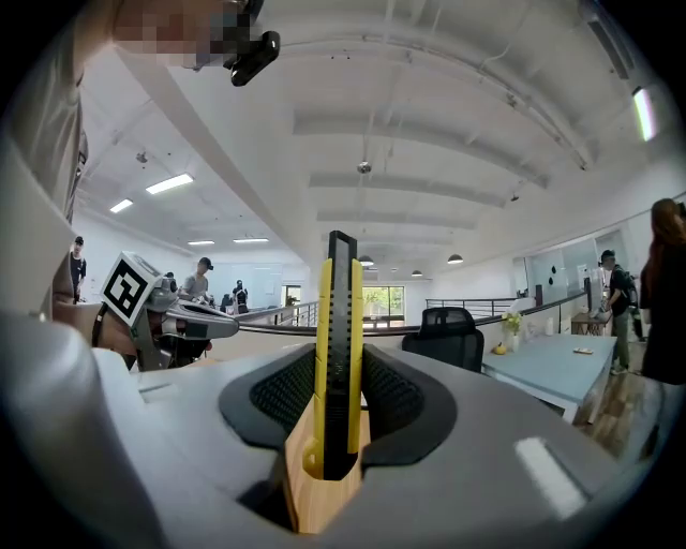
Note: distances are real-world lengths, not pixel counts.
distance from the spot at pixel x=198, y=222 to the spot at pixel x=415, y=147 is roughly 23.3 feet
distance from the spot at pixel x=262, y=272 to the spot at pixel x=278, y=221 is roughly 14.3 feet
distance from the spot at pixel x=270, y=179 to the spot at pixel x=428, y=165 is roughly 9.9 feet
Looking through the camera, the spot at pixel x=198, y=222 is about 15.6 feet away.
